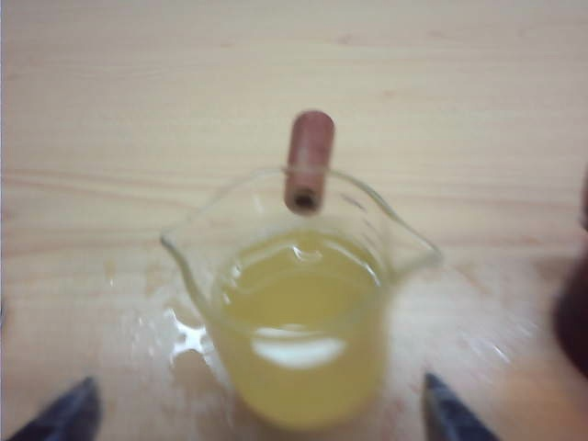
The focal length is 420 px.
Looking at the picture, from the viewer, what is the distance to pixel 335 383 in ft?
0.448

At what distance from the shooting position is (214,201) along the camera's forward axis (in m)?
0.205

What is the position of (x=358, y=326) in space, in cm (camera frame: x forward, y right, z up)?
(15.1, 2.2, -3.9)

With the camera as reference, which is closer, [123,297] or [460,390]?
[460,390]

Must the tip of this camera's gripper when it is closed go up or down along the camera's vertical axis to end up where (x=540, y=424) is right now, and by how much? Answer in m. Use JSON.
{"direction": "down", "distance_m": 0.024}

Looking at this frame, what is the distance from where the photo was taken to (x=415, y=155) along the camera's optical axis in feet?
0.709

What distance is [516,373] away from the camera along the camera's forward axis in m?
0.136

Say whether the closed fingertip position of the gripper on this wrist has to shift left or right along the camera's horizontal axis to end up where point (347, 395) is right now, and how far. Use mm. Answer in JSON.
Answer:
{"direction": "right", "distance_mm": 24}

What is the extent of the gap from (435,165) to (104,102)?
219mm

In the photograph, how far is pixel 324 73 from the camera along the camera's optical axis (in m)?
0.285

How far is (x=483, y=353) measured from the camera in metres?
0.141

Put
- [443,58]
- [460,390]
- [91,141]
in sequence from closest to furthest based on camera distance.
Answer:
[460,390]
[91,141]
[443,58]

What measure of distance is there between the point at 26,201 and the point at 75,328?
0.308 feet

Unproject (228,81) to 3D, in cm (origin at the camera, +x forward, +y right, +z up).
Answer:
(28.8, -4.9, 9.5)

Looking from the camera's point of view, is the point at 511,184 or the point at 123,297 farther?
the point at 511,184

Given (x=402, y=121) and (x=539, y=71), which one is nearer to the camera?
(x=402, y=121)

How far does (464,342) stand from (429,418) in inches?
2.57

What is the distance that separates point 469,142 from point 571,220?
0.064 meters

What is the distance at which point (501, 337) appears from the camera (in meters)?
0.145

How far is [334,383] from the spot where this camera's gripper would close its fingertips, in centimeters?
4.9

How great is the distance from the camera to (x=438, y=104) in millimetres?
247

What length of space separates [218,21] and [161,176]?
0.670ft

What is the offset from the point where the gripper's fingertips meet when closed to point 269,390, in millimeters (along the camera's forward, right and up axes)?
(41, -1, -19)

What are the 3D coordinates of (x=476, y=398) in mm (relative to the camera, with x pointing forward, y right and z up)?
(131, 55, -56)

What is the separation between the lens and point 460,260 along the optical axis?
0.553ft

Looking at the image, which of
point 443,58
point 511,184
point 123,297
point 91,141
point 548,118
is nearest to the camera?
point 123,297

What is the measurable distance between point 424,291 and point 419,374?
33 millimetres
